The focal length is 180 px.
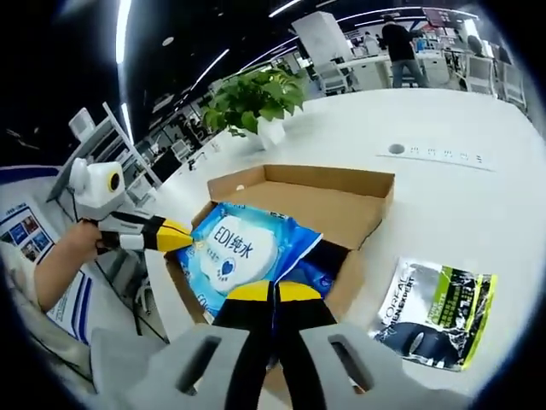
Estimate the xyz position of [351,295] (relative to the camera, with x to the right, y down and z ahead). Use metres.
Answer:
(0.083, 0.100, 0.160)

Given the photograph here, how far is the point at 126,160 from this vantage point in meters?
1.529

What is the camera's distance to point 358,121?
493 millimetres

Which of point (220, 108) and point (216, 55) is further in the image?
point (216, 55)

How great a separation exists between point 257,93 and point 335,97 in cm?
53.4

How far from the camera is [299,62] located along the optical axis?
14.550 feet

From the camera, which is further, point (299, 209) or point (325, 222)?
point (299, 209)

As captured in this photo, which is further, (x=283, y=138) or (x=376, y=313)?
(x=283, y=138)

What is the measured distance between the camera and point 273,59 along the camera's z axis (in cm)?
463.1

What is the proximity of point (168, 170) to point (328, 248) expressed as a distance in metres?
2.848

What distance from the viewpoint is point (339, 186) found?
0.298 metres

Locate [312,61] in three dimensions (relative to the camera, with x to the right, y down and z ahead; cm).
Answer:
(114.5, -410.9, 400.9)

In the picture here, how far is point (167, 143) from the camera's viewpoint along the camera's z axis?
5366mm

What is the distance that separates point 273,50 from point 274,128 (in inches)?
238.34

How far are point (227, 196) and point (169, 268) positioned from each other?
0.182 meters

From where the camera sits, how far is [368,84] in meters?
2.090

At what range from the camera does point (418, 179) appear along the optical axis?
0.240 meters

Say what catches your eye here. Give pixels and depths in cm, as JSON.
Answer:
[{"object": "box", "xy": [341, 201], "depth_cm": 25.6}, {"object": "potted plant", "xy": [252, 98], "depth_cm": 50.5}]
